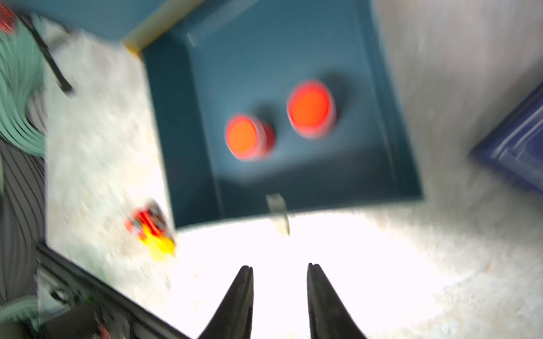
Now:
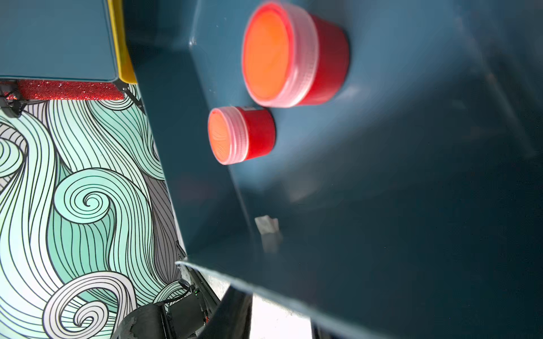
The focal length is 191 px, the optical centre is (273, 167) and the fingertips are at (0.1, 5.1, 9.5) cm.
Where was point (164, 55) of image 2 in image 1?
[173, 46]
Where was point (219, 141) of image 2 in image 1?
[240, 139]
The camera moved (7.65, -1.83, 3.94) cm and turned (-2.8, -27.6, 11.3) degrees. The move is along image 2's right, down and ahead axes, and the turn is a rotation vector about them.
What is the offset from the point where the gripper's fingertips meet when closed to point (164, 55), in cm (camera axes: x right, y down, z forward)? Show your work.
Same point in image 1: (173, 46)
Lens distortion: small
Without the rotation = (173, 46) rotated by (2.8, 27.6, -11.3) degrees = (252, 62)
Shift in x = 252 - 164 = 88 px
Pixels from centre = 252 - 273 = -21 px
Depth = (focal length * move right - pixels from centre * move ahead) / shift = (191 * 7.65 - (-21) * 3.94) / 88 = (1461.15 - (-82.74)) / 88 = 1543.89 / 88 = 17.5 cm
Right of the camera ≈ -10.1 cm
Down from the camera ≈ -9.7 cm
From the fingertips = (right, down, depth) - fingertips = (-10.1, -9.7, 17.5) - (0.1, 5.1, 9.5) = (-10.2, -14.8, 8.0) cm
Is that point where the fingertips would close? no
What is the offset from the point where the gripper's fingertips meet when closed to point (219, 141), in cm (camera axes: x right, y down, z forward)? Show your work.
Same point in image 1: (240, 139)
Lens distortion: small
Without the rotation = (240, 139) rotated by (2.8, 27.6, -11.3) degrees = (328, 126)
Shift in x = 328 - 219 = 109 px
Pixels from centre = 328 - 273 = 55 px
Depth = (focal length * move right - pixels from centre * move ahead) / shift = (191 * 7.65 - 55 * 3.94) / 109 = (1461.15 - 216.7) / 109 = 1244.45 / 109 = 11.4 cm
Right of the camera ≈ -3.2 cm
Down from the camera ≈ -1.4 cm
From the fingertips = (right, down, depth) - fingertips = (-3.2, -1.4, 11.4) - (0.1, 5.1, 9.5) = (-3.3, -6.5, 1.9) cm
Is that point where the fingertips would close? no
